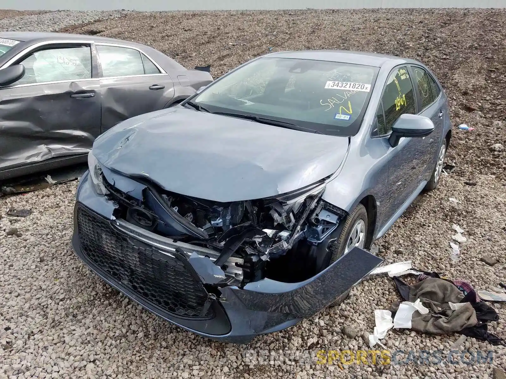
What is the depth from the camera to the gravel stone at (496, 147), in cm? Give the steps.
Edges: (489, 147), (503, 147)
True size parallel to the image plane: about 22.2 cm
Size in the image = 503 - 489 = 14 px
Focal length: about 390 px
Distance from the camera = focal length * true size / size in the image = 390 * 22.2 / 14 = 618.4 cm
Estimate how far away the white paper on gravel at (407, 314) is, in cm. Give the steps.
Edges: (393, 328), (421, 302)
True size parallel to the image plane: about 27.2 cm
Size in the image = sqrt((421 - 393)^2 + (328 - 302)^2) = 38 px
Distance from the camera = focal length * true size / size in the image = 390 * 27.2 / 38 = 279.2 cm
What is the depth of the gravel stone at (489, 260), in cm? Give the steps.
Edges: (481, 257), (496, 263)
True size parallel to the image plane: about 14.8 cm
Size in the image = sqrt((496 - 481)^2 + (263 - 257)^2) = 16 px
Distance from the camera = focal length * true size / size in the image = 390 * 14.8 / 16 = 360.8 cm
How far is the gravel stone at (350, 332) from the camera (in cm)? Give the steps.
Edges: (342, 326), (355, 336)
True size parallel to the image plane: about 11.5 cm
Size in the image = sqrt((355 - 342)^2 + (336 - 326)^2) = 16 px
Distance from the camera = focal length * true size / size in the image = 390 * 11.5 / 16 = 280.3 cm
